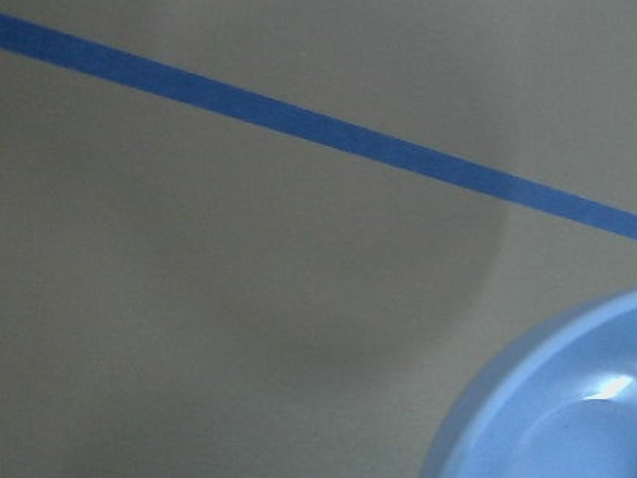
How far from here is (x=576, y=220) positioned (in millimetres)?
266

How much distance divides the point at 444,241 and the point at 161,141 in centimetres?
11.1

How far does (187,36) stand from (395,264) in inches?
4.35

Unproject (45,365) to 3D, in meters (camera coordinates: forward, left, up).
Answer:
(0.231, 0.091, -0.042)

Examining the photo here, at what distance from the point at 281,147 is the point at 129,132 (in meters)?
0.051

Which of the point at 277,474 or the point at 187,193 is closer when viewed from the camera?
the point at 187,193

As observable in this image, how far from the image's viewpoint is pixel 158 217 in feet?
0.757

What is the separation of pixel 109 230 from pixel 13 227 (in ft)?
0.096

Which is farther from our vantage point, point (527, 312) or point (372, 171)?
point (527, 312)

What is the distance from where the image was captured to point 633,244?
0.275 meters

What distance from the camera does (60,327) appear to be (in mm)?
230

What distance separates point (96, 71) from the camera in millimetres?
217

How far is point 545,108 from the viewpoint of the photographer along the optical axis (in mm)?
254

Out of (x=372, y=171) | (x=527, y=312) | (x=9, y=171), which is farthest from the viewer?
(x=527, y=312)

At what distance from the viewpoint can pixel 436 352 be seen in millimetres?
264

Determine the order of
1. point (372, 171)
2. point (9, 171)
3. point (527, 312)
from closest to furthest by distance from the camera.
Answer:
point (9, 171) < point (372, 171) < point (527, 312)

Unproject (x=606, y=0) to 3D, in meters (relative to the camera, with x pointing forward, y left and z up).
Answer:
(0.252, -0.113, 0.093)

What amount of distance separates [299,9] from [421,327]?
0.419 feet

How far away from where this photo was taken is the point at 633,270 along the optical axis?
10.91 inches

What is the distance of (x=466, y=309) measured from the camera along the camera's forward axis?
26.3 cm

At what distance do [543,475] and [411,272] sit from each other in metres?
0.088

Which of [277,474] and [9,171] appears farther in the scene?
[277,474]

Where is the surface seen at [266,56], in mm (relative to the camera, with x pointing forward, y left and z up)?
(228, 18, 63)
